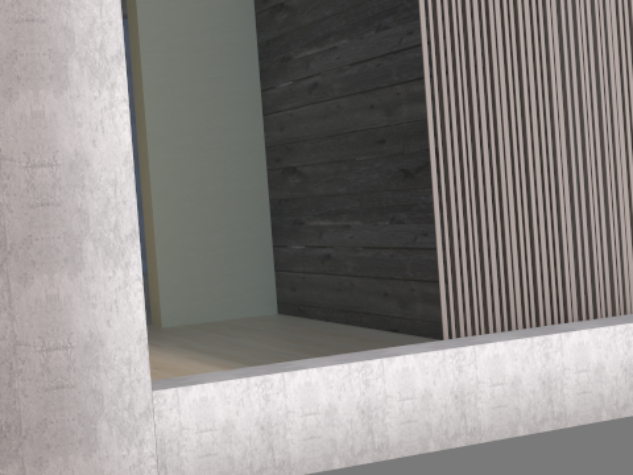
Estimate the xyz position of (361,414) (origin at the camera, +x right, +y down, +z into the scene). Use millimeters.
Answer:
(136, 538, 3574)

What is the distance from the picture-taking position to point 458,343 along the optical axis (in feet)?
12.5

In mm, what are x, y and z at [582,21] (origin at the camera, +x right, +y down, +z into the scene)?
(932, -760, 4194)

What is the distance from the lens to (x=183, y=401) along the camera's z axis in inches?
131

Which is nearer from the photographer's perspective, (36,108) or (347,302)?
(36,108)

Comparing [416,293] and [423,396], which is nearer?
[423,396]

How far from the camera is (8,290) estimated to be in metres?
3.09

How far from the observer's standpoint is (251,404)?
3411 mm

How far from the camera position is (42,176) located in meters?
3.13

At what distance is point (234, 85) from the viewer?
7.41m

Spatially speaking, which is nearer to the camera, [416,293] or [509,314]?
[509,314]

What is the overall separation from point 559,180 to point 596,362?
0.65 metres

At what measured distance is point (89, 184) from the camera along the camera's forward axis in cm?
318

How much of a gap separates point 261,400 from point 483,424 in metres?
0.78

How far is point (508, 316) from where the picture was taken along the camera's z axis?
13.5 feet

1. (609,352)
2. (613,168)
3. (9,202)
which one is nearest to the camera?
(9,202)

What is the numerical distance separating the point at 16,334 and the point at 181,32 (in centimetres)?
444

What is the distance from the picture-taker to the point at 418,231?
5919mm

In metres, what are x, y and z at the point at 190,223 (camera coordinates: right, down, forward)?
(-0.79, -0.09, 7.29)

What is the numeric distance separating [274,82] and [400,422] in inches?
158

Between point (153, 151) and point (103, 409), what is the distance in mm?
4121

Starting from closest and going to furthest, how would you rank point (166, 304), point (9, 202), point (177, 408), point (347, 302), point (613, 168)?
point (9, 202)
point (177, 408)
point (613, 168)
point (347, 302)
point (166, 304)

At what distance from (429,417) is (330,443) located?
13.7 inches
